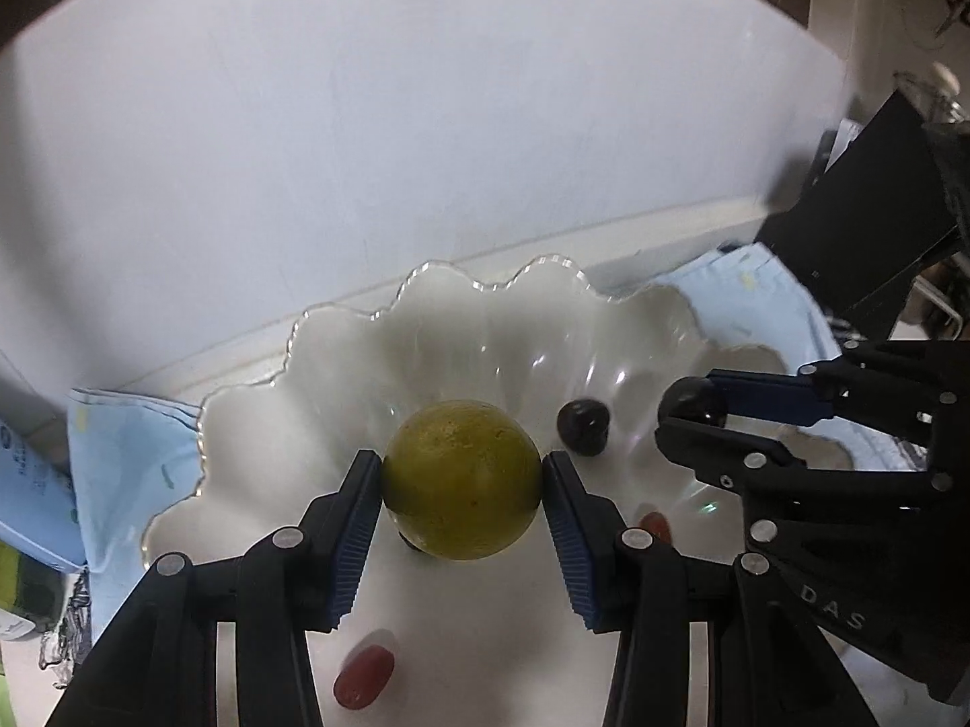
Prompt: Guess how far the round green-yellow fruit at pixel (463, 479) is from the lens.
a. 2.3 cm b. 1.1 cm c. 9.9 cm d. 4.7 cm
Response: c

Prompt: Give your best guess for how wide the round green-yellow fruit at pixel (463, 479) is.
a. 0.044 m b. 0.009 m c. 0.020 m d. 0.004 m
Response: a

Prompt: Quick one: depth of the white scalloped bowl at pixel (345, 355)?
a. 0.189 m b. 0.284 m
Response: a

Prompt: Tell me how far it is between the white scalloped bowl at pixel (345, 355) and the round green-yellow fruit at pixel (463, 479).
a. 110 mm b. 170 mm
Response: a

